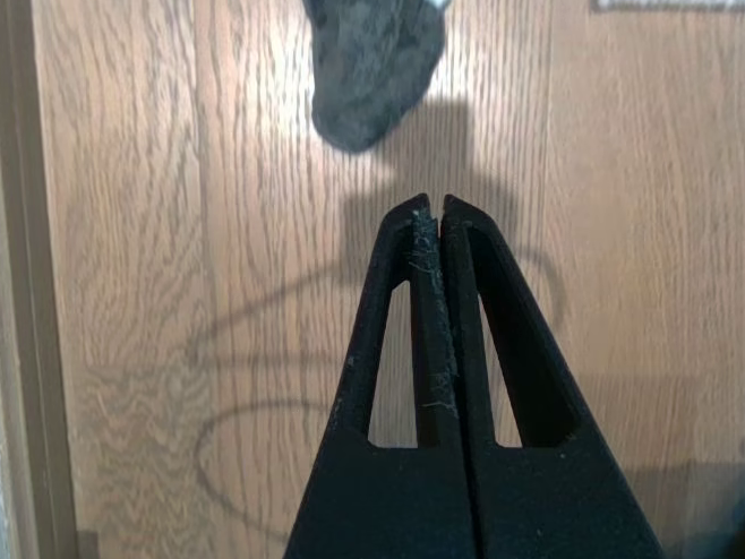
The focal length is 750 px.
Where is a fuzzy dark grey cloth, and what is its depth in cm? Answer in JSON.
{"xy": [375, 19], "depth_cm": 46.6}
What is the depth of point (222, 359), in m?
0.579
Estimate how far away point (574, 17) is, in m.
0.523
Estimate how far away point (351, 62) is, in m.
0.482
